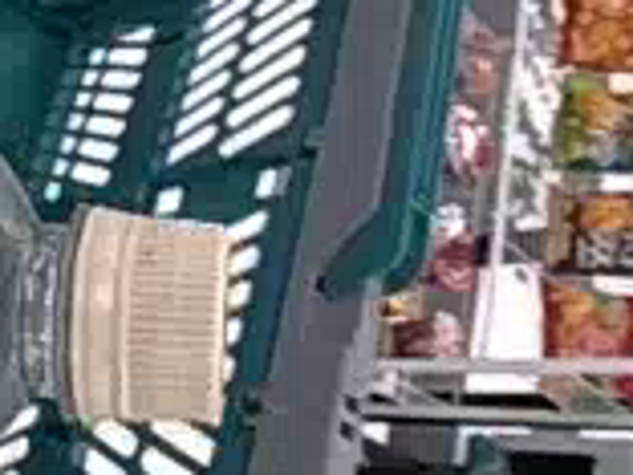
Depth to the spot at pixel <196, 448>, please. 10.9 in
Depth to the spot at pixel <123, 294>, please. 5.1 in
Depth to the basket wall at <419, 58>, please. 11.5 in
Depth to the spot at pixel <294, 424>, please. 10.1 in
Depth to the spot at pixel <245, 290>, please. 11.6 in
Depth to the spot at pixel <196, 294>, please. 5.2 in
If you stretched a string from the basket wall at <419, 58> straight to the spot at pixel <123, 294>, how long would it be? 7.3 in
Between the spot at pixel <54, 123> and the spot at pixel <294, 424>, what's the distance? 9.8 in
